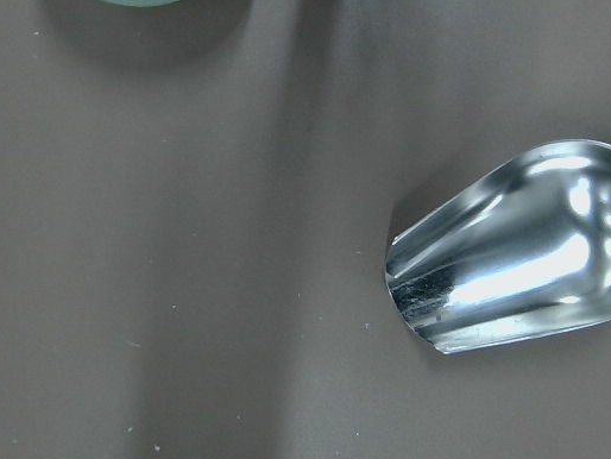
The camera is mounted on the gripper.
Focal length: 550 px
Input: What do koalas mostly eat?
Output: Koalas mostly eat eucalyptus leaves.
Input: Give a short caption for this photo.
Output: Metal scoop on a plain grey surface
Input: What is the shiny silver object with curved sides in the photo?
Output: It is a metal scoop.
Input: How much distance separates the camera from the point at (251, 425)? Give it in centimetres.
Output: 32.7
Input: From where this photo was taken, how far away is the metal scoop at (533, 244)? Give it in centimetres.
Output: 29.8
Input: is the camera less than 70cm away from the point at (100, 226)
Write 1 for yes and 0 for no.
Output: 1
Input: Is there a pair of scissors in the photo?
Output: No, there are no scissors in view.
